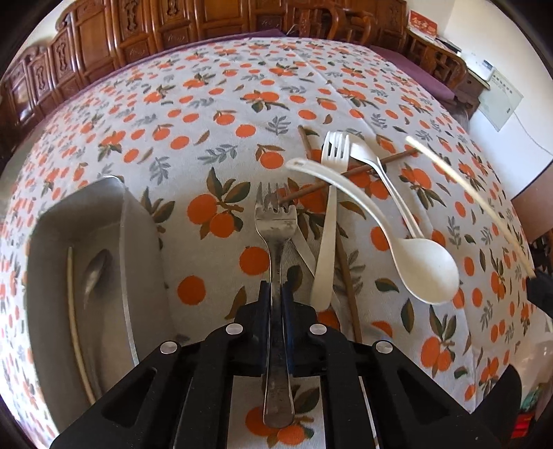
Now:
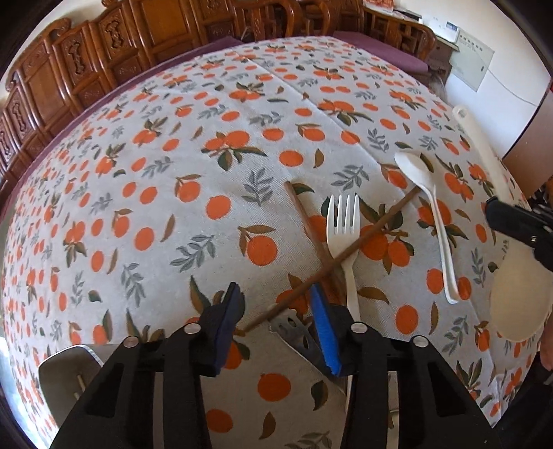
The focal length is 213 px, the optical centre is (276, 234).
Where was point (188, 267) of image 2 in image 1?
[211, 162]
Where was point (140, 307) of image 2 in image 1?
[159, 186]
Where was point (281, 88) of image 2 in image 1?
[311, 73]
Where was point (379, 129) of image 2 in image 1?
[382, 115]
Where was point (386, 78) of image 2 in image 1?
[403, 87]
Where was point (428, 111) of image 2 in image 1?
[432, 117]
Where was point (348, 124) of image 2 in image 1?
[358, 106]
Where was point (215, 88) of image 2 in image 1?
[258, 63]
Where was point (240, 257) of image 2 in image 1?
[254, 161]
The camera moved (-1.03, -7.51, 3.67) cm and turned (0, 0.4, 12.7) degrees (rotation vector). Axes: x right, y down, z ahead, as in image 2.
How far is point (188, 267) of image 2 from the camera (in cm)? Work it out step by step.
Same point in image 1: (211, 162)
Lens distortion: too large to triangulate
Estimated depth ≈ 14.2 cm
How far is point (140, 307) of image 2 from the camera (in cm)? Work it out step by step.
Same point in image 1: (159, 186)
Lens distortion: too large to triangulate
Estimated depth ≈ 13.0 cm
